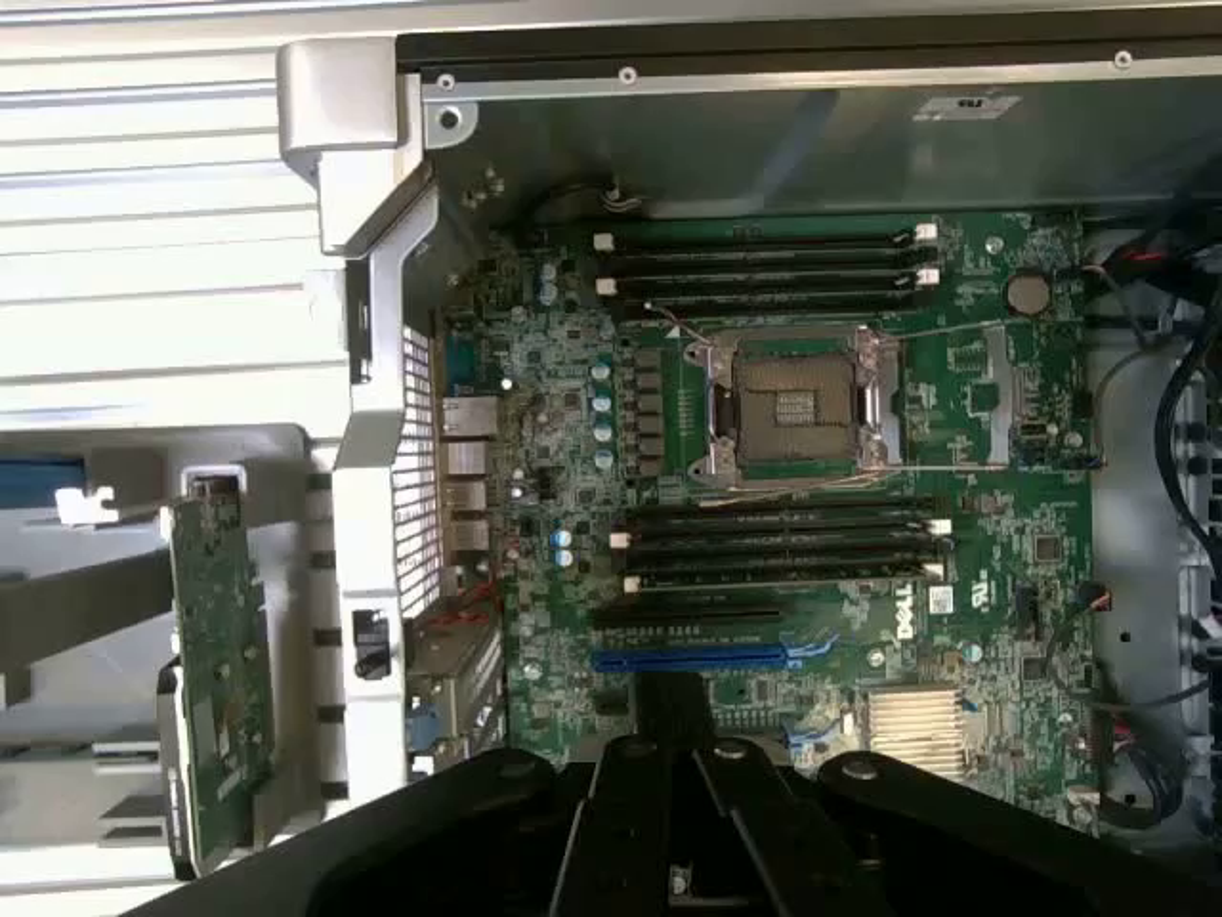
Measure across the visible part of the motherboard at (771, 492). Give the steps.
Real size ≈ 25.1 cm
Endpoints: (766, 218), (776, 747)
Apparent size = √((776 - 766)² + (747 - 218)²) = 529 px
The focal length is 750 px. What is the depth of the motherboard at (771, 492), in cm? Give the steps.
Depth = focal length × real size / apparent size = 750 × 25.1 / 529 = 35.6 cm
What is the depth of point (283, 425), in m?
0.373
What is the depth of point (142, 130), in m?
0.375
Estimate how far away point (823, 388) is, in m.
0.352
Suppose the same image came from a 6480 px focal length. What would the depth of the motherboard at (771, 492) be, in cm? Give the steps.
Depth = focal length × real size / apparent size = 6480 × 25.1 / 529 = 307.5 cm
